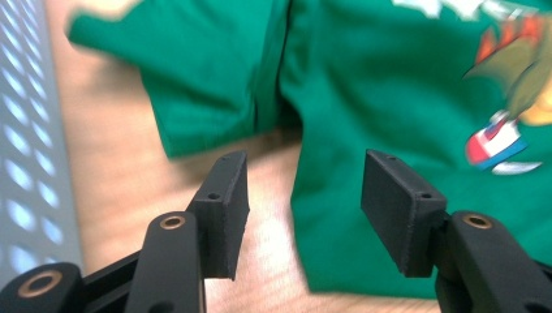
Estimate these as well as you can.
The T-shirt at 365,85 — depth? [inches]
6.0 in
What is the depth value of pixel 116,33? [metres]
0.168 m
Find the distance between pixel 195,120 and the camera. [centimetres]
14.3 cm
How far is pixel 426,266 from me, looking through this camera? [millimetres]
71 mm
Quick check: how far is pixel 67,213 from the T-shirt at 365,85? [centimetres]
15.2 cm
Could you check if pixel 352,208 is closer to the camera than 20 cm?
Yes
